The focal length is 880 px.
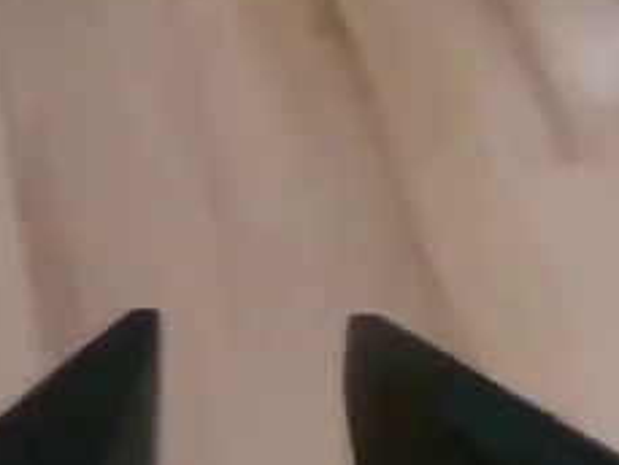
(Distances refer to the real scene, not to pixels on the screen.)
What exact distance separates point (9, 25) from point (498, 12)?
0.692 feet

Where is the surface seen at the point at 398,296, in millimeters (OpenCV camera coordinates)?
(30, 22, 316)

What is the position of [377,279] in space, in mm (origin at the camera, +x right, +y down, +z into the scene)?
(22, 16, 316)

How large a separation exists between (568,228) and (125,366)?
291 millimetres

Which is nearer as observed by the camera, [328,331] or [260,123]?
[328,331]

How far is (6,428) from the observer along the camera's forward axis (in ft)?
0.233

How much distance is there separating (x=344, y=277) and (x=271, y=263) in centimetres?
2.6

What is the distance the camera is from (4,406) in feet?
0.844

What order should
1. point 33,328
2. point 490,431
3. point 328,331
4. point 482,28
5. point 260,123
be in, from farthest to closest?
point 482,28, point 260,123, point 328,331, point 33,328, point 490,431

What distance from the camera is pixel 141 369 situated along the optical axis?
0.087 metres

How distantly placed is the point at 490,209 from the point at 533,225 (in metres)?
0.018

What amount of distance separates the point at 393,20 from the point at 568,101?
0.264 ft

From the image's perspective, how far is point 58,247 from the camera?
28.5cm

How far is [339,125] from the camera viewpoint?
0.343 m

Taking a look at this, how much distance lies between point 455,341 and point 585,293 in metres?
0.059

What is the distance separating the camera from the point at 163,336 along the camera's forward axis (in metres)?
0.283

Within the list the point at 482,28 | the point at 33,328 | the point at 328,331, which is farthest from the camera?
the point at 482,28

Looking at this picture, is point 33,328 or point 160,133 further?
point 160,133

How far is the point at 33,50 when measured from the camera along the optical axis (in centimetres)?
31.7

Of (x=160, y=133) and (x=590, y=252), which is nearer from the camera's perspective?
(x=160, y=133)

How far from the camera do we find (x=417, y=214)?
335 millimetres

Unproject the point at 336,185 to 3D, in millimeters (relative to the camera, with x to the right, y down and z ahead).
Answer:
(9, -18, 330)

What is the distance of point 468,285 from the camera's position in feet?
1.074
